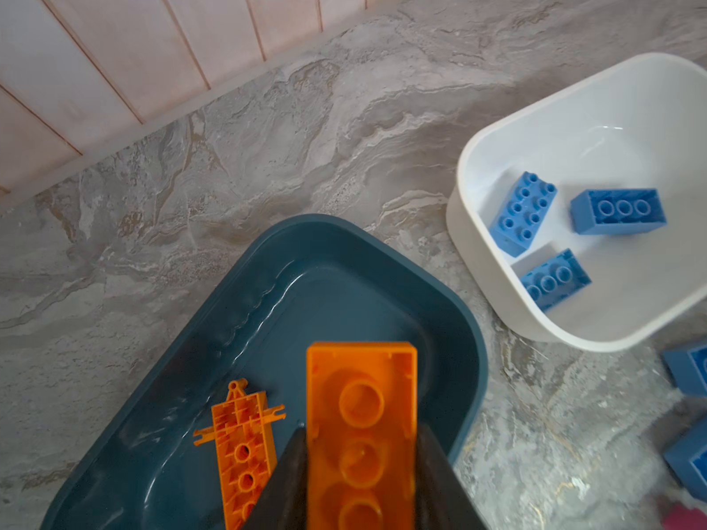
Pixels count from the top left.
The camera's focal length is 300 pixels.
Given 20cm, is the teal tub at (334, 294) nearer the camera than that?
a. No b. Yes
a
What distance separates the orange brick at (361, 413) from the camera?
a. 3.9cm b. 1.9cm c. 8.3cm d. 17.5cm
c
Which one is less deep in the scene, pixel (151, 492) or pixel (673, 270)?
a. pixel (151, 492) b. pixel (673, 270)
a
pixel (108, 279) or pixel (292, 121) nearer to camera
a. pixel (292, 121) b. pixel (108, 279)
b
